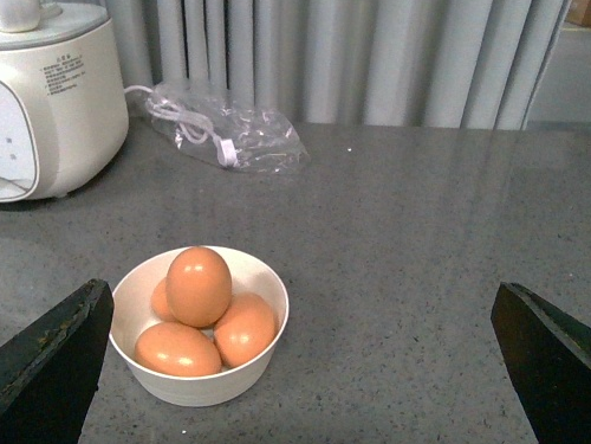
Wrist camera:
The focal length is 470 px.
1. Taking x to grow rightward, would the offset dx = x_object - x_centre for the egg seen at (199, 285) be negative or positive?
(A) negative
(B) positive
A
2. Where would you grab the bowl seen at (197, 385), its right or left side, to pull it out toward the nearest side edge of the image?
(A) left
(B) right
A
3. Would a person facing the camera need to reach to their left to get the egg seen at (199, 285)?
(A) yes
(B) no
B
